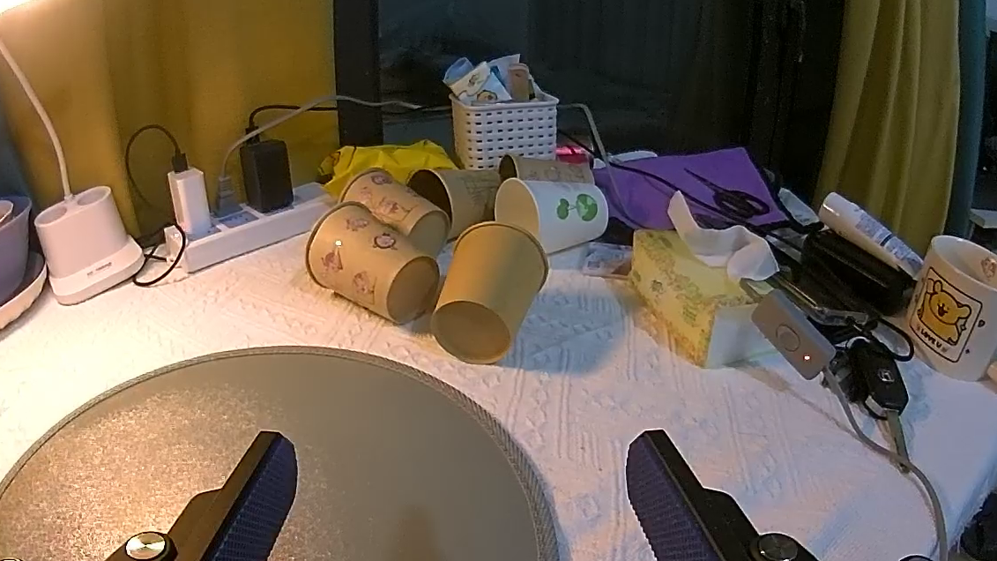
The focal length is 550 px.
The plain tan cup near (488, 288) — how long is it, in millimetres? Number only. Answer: 96
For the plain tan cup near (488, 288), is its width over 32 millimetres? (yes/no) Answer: yes
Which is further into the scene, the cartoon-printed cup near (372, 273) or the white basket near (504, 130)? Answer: white basket
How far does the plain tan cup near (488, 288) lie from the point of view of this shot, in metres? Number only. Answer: 0.332
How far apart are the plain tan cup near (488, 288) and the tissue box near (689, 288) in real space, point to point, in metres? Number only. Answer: 0.140
